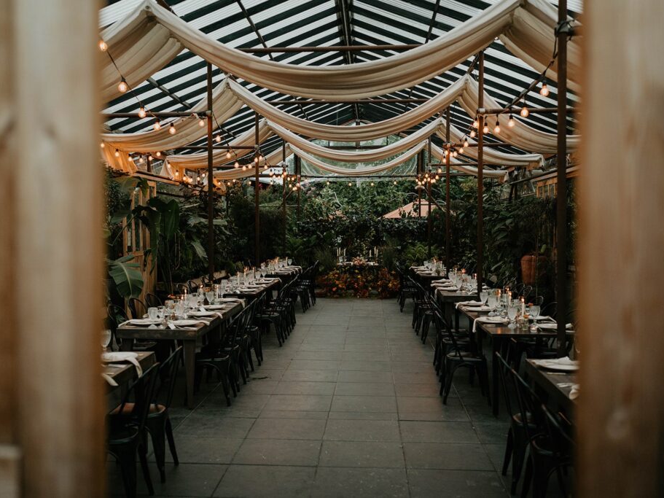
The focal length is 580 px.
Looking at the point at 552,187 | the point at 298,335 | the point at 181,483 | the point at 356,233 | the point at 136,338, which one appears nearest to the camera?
the point at 181,483

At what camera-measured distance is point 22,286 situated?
1.16 meters

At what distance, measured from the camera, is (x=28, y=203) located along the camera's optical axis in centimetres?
116

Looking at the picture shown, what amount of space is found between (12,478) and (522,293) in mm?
7168

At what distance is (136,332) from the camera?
16.7 ft

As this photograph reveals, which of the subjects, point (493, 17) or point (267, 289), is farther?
point (267, 289)

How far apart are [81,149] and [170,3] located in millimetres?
7623

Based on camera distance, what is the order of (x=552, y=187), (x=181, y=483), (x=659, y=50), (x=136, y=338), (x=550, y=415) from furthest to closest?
(x=552, y=187) → (x=136, y=338) → (x=181, y=483) → (x=550, y=415) → (x=659, y=50)

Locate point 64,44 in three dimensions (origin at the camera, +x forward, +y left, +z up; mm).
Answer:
(1174, 549, 419)

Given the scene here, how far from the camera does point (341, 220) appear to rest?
617 inches

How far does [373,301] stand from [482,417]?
26.3 ft

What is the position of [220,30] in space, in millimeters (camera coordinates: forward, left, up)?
(9432, 1832, 3578)

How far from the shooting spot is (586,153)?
119 cm

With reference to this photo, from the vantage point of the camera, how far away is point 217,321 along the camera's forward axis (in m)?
5.87

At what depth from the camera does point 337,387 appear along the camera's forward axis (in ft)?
19.1

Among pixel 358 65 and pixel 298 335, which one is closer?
pixel 358 65

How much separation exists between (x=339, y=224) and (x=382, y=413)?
1079cm

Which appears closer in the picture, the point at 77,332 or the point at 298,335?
the point at 77,332

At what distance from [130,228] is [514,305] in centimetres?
587

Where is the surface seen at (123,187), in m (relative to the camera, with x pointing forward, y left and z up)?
(7.55, 2.75, 0.82)

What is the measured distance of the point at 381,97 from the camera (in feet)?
53.1

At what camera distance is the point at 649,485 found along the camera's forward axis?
3.64ft

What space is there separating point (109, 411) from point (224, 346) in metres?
2.00
